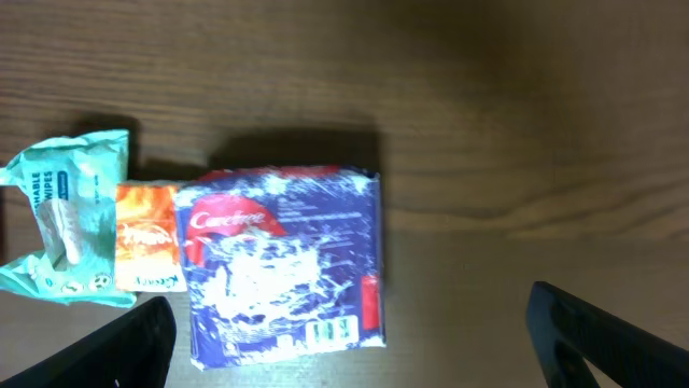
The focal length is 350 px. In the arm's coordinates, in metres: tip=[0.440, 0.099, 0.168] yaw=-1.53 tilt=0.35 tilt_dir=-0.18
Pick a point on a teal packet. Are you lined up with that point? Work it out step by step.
Teal packet: at (68, 171)
Spot straight below the gripper: (326, 235)
Offset right in the picture ~ -0.160 m
Offset up in the picture ~ 0.038 m
Picture right, in the arm's axes = (cos(yaw), sin(yaw)) = (cos(-1.53), sin(-1.53)) = (0.041, -0.999)
Picture up, in the arm's axes = (-sin(yaw), cos(yaw)) = (0.999, 0.041)
Move = offset right * picture right + offset up * picture up = -0.160 * (0.041, -0.999) + 0.038 * (0.999, 0.041) = (0.031, 0.161) m
New position = tip + move = (0.440, 0.099) + (0.031, 0.161) = (0.471, 0.260) m
Length of the move = sqrt(0.031**2 + 0.161**2) = 0.164 m
Lined up (within 0.02 m)? 0.164 >= 0.02, so no
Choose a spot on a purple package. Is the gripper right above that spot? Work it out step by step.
Purple package: at (278, 231)
Spot straight below the gripper: (326, 235)
Offset right in the picture ~ -0.028 m
Offset up in the picture ~ 0.004 m
Picture right, in the arm's axes = (cos(yaw), sin(yaw)) = (cos(-1.53), sin(-1.53)) = (0.041, -0.999)
Picture up, in the arm's axes = (-sin(yaw), cos(yaw)) = (0.999, 0.041)
Move = offset right * picture right + offset up * picture up = -0.028 * (0.041, -0.999) + 0.004 * (0.999, 0.041) = (0.003, 0.028) m
New position = tip + move = (0.440, 0.099) + (0.003, 0.028) = (0.443, 0.127) m
Length of the move = sqrt(0.003**2 + 0.028**2) = 0.028 m
Lined up (within 0.02 m)? 0.028 >= 0.02, so no
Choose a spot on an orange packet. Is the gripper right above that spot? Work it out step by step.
Orange packet: at (146, 246)
Spot straight below the gripper: (326, 235)
Offset right in the picture ~ -0.117 m
Offset up in the picture ~ -0.011 m
Picture right, in the arm's axes = (cos(yaw), sin(yaw)) = (cos(-1.53), sin(-1.53)) = (0.041, -0.999)
Picture up, in the arm's axes = (-sin(yaw), cos(yaw)) = (0.999, 0.041)
Move = offset right * picture right + offset up * picture up = -0.117 * (0.041, -0.999) + (-0.011) * (0.999, 0.041) = (-0.016, 0.116) m
New position = tip + move = (0.440, 0.099) + (-0.016, 0.116) = (0.424, 0.215) m
Length of the move = sqrt((-0.016)**2 + 0.116**2) = 0.117 m
Lined up (within 0.02 m)? 0.117 >= 0.02, so no
